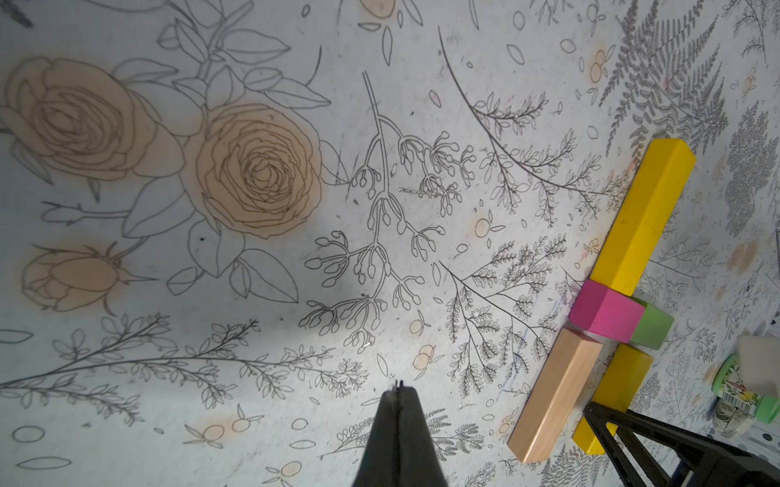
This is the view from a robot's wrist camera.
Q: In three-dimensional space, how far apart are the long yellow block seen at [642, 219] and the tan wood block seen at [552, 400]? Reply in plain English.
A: Going straight from the long yellow block seen at [642, 219] to the tan wood block seen at [552, 400] covers 12.6 cm.
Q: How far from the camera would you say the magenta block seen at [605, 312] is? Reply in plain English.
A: Relative to the camera, the magenta block seen at [605, 312] sits at a depth of 18.3 cm.
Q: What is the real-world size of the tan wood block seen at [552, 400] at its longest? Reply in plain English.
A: A ruler laid along the tan wood block seen at [552, 400] would read about 9.8 cm.
